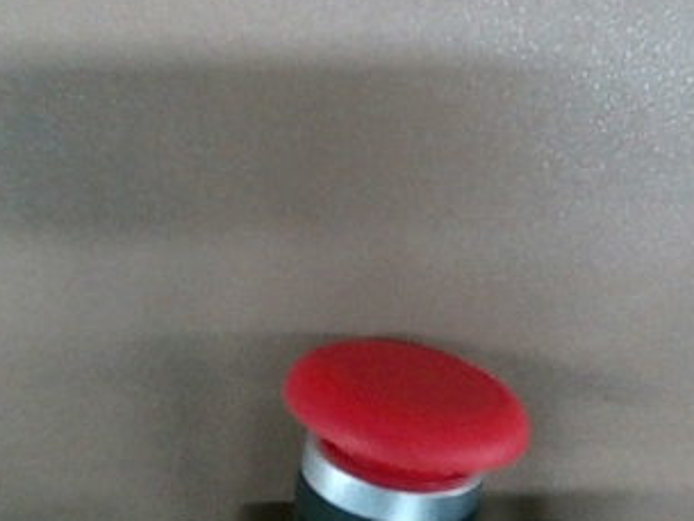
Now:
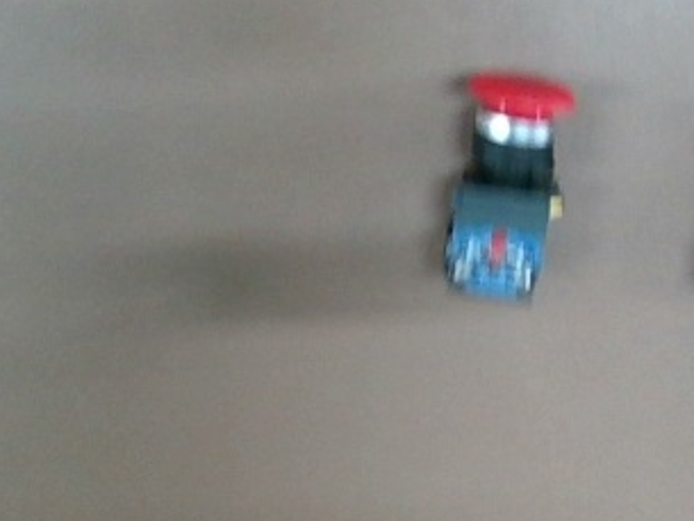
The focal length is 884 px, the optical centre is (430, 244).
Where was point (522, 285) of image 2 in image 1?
out of view
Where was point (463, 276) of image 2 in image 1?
out of view
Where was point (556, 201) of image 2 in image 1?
out of view
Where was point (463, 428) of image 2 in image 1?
out of view
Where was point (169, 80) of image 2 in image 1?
out of view
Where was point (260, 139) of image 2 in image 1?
out of view
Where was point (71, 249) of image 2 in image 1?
out of view
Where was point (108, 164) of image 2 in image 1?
out of view
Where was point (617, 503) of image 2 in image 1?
out of view
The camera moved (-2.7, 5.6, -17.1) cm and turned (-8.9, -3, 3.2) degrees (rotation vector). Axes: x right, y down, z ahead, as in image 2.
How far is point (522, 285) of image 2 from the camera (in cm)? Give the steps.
Match in image 1: out of view, so can't triangulate
Estimated depth ≈ 32.0 cm
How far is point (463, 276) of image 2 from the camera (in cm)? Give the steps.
Match in image 1: out of view, so can't triangulate
Estimated depth ≈ 31.9 cm
